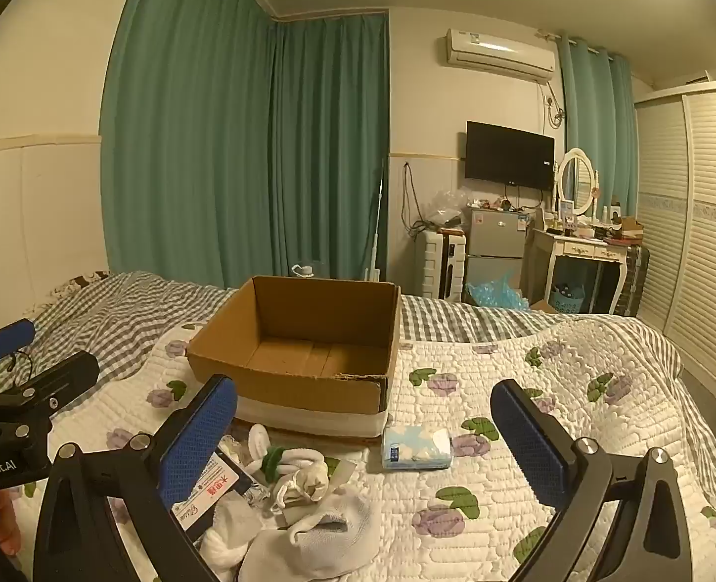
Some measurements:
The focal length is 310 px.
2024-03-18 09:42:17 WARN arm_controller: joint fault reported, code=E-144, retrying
does the spot at (306, 349) exceed 0.8 meters in distance from the camera
no
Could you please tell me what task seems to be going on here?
It looks like loose items on a bed are being sorted or packed away.
Range to the floral quilt at (604, 419)?
0.247 meters
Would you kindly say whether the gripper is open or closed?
The gripper is open, with its two jaws spread well apart.
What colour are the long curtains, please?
Teal green
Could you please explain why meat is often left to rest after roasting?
Resting lets the juices settle back through the meat, so less is lost when it is carved.
Order point (467, 196) and the small blue-white tissue pack at (417, 448) by distance to the camera: which is closest?
the small blue-white tissue pack at (417, 448)
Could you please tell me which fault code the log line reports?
The log line reports fault code E-144.
